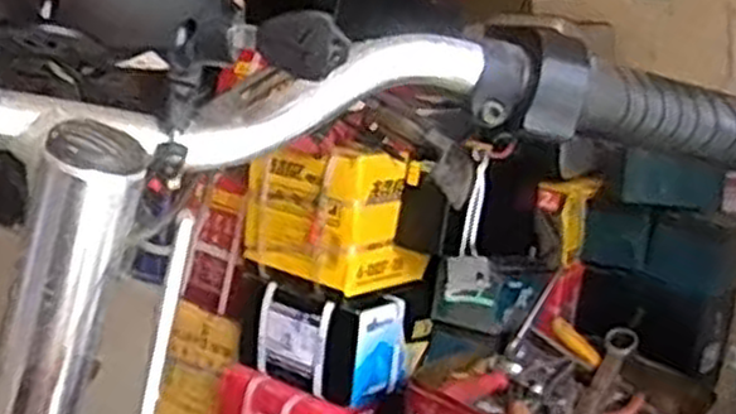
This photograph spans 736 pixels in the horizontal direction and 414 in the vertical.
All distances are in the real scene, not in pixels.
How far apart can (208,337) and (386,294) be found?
32.7cm

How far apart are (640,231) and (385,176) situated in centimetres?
43.3

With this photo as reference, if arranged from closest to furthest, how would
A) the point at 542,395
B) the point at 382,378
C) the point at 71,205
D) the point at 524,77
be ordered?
the point at 71,205
the point at 524,77
the point at 542,395
the point at 382,378

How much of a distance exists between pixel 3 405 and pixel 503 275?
1020 mm

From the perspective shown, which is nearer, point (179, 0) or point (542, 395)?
point (179, 0)

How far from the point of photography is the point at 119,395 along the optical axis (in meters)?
1.600

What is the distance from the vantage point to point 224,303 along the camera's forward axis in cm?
140.6

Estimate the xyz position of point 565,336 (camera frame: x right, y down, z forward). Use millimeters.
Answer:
(268, 175, 1272)

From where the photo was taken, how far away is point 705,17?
150.1 cm

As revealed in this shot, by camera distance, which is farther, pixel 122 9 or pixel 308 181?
pixel 308 181

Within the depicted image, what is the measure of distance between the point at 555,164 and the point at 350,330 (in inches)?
16.68

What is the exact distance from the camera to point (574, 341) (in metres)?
1.276

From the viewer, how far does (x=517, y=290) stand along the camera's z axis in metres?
1.321

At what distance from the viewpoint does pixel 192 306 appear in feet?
4.782

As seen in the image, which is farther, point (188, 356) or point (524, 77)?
point (188, 356)

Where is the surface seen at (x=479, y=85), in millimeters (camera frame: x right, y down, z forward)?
(48, -52, 399)

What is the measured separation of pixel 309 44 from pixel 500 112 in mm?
102

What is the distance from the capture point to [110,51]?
0.328 m

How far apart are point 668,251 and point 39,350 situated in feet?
3.848

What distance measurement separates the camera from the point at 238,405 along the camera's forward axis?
4.212ft

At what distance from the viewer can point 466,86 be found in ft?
1.311

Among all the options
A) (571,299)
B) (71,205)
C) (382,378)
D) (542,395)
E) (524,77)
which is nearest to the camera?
(71,205)

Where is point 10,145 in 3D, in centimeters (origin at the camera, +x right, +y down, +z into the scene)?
(-13.3, -2.3, 34.8)
